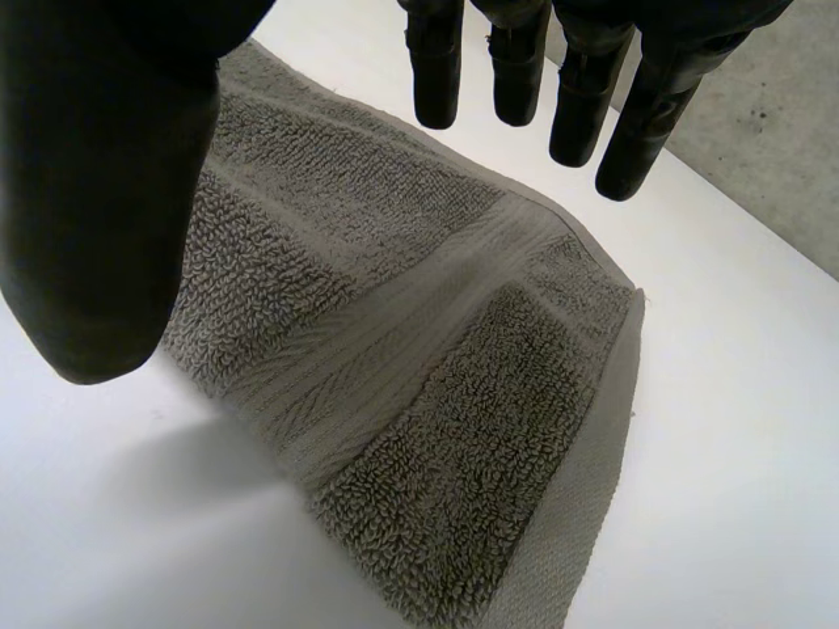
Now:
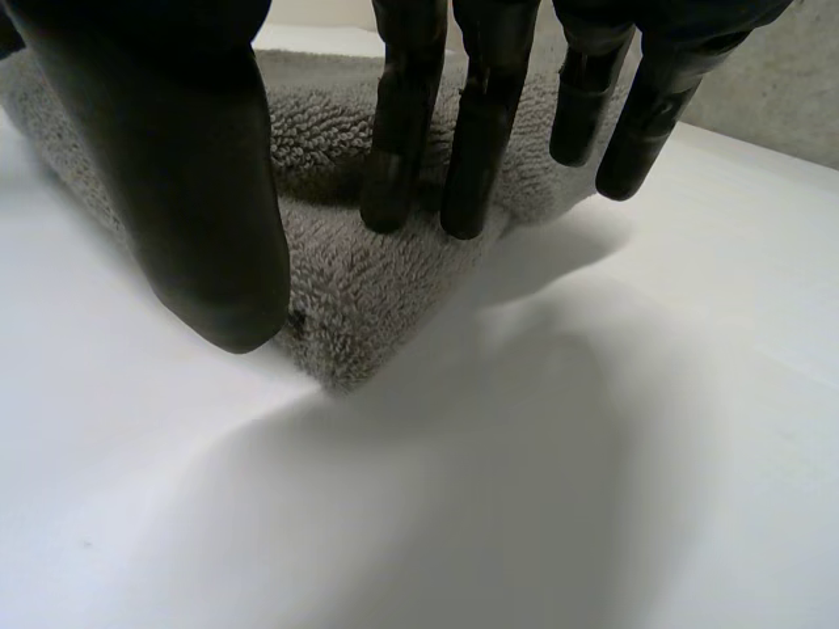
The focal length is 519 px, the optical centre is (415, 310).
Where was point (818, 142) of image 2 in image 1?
[702, 148]
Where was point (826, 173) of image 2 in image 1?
[692, 182]
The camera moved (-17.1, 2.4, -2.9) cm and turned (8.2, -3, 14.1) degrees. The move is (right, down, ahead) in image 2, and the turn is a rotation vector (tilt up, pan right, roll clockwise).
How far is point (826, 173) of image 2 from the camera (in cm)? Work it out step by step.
Match in image 1: (692, 182)
Lens distortion: small
With the camera's turn undone = (692, 182) rotated by (-8.2, 3, -14.1) degrees = (687, 190)
Shift in x = 687 − 826 = -139 px
Pixels from centre = 687 − 415 = 272 px
Depth = (focal length × move right − pixels from centre × move ahead) ÷ shift = (519 × (-17.1) − 272 × (-2.9)) ÷ (-139) = (-8874.9 − (-788.8)) ÷ (-139) = -8086.1 ÷ (-139) = 58.2 cm
